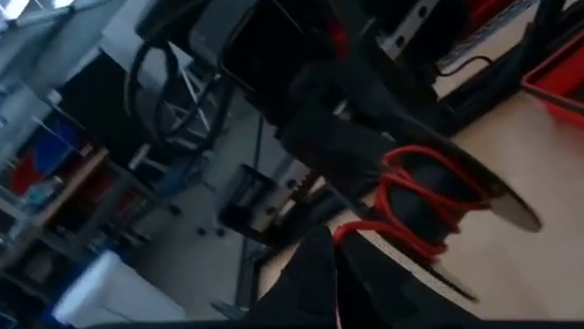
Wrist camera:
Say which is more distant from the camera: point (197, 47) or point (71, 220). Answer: I'd go with point (71, 220).
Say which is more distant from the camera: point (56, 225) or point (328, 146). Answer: I'd go with point (56, 225).
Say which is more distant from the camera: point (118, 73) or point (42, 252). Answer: I'd go with point (118, 73).
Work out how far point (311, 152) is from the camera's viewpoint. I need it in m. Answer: Around 0.20 m.
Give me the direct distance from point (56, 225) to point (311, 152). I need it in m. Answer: About 3.83 m, straight-line.
